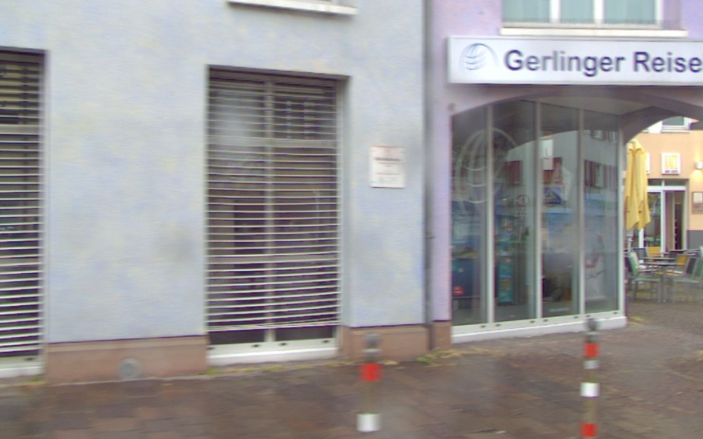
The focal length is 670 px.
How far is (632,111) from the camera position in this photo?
399 inches

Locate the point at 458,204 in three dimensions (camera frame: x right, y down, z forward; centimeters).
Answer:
(135, -19, 905)

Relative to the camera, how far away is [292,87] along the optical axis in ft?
27.1

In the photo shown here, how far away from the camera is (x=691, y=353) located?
320 inches

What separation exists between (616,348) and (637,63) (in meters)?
3.07

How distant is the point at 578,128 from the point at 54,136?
340 inches

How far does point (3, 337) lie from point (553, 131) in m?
9.18

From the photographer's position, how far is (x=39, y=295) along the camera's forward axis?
18.2 feet

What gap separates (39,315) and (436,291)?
4207 millimetres

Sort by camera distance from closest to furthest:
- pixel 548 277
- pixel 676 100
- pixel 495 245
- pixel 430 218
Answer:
pixel 430 218 → pixel 676 100 → pixel 495 245 → pixel 548 277

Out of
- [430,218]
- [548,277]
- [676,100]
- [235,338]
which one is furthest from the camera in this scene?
[548,277]

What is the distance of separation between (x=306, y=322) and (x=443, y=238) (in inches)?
71.8

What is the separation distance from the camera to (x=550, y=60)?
7769mm

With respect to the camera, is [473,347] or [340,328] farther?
[473,347]

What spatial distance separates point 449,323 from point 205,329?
3113 millimetres

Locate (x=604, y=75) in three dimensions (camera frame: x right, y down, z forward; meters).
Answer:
(2.73, -1.52, 7.88)

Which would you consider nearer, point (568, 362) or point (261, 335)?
point (261, 335)

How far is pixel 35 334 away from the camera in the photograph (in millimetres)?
5630

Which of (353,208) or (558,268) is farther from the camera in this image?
(558,268)

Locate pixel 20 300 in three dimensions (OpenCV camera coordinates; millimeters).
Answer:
(-2954, 699, 5664)

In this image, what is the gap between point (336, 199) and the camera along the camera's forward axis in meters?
7.12

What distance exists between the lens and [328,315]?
709cm

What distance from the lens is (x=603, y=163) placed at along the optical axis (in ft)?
36.5
